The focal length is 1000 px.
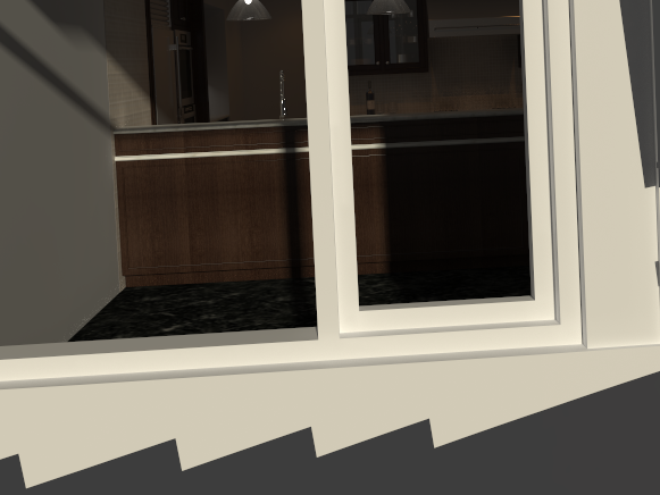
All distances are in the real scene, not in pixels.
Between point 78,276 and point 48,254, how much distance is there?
569 millimetres

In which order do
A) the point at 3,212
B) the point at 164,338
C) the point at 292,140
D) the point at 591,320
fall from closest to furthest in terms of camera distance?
1. the point at 591,320
2. the point at 164,338
3. the point at 3,212
4. the point at 292,140

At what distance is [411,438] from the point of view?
3067 mm

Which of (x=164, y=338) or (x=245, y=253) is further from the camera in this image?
(x=245, y=253)

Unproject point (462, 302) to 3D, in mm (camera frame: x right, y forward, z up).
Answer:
(415, 3167, -170)

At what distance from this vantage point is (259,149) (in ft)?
22.5

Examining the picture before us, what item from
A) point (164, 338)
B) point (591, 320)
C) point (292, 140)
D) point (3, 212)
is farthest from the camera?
point (292, 140)

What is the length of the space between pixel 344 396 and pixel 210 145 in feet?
13.4

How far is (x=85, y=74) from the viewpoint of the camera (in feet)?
20.4

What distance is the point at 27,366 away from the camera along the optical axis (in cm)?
312

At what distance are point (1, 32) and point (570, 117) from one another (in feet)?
9.89

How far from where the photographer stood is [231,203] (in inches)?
273

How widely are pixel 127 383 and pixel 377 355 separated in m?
0.73

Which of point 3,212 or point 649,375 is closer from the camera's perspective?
point 649,375

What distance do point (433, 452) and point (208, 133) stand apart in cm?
417

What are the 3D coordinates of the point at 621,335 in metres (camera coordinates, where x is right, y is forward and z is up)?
(0.88, 3.03, -0.27)

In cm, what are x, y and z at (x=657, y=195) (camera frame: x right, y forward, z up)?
(98, 295, 15)

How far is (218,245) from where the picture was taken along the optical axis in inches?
275

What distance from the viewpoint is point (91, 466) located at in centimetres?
309

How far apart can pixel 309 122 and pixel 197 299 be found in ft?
12.5

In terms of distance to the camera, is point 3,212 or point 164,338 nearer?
point 164,338

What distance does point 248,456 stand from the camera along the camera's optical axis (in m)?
3.08

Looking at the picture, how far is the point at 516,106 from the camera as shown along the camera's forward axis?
10.00 metres
